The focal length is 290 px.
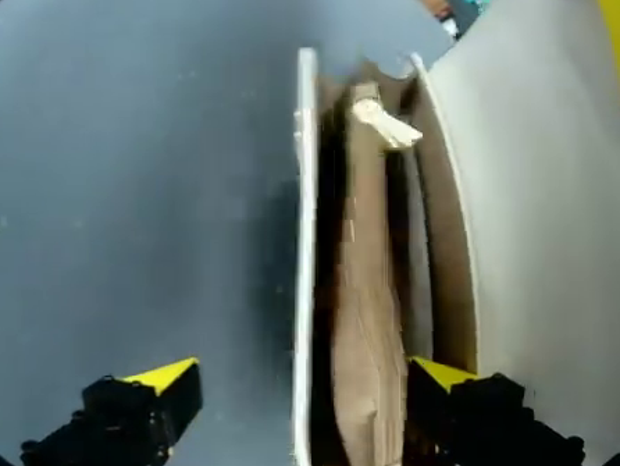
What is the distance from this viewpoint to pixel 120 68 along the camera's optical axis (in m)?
0.162

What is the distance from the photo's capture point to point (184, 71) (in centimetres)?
19.0

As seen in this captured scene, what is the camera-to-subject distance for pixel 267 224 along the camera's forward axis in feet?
0.689

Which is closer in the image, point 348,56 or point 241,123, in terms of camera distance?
point 241,123

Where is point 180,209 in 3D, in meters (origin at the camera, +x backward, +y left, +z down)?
(-0.178, 0.084, -0.016)

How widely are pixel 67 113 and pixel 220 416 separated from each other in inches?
9.35

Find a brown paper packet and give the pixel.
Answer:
(366,284)

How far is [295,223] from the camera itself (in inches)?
8.77

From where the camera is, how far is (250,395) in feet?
0.599

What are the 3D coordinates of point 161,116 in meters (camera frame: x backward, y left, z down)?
(-0.178, 0.103, -0.084)

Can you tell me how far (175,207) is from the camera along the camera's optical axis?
0.177 metres

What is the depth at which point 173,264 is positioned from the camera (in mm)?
171

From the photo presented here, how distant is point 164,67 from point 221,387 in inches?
9.38

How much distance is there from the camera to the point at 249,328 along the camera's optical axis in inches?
7.53

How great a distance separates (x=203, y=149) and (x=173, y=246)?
71mm

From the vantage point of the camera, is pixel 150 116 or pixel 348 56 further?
pixel 348 56

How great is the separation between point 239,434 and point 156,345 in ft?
0.293

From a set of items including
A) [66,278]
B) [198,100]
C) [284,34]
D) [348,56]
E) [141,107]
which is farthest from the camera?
[348,56]
